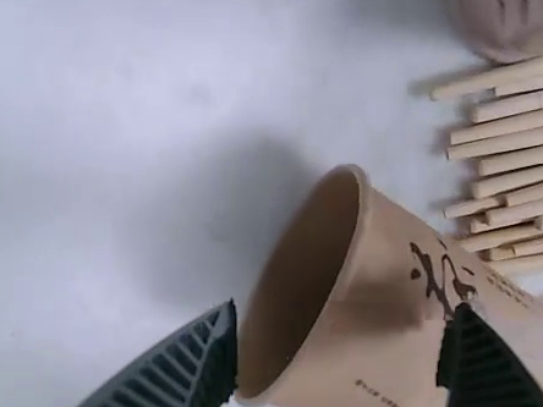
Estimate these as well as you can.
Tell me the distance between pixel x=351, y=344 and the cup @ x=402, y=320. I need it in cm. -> 1.4
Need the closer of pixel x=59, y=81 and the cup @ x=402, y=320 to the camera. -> cup @ x=402, y=320
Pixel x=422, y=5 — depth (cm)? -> 17.5
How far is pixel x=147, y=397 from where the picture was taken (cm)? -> 9.7
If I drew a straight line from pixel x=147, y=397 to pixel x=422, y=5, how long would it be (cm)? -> 14.2
